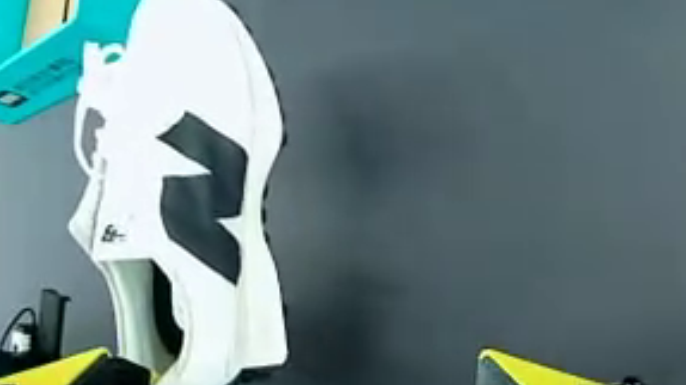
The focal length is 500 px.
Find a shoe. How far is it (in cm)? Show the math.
Location: (182, 96)
Edge pixels: (81, 200), (263, 196)
Size in the image = sqrt((263 - 81)**2 + (200 - 196)**2) = 182 px
Actual size ~ 11.6 cm
Distance = focal length * actual size / size in the image = 500 * 11.6 / 182 = 31.9 cm
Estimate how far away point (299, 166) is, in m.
0.518
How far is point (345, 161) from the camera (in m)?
0.495
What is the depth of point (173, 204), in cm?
28.3
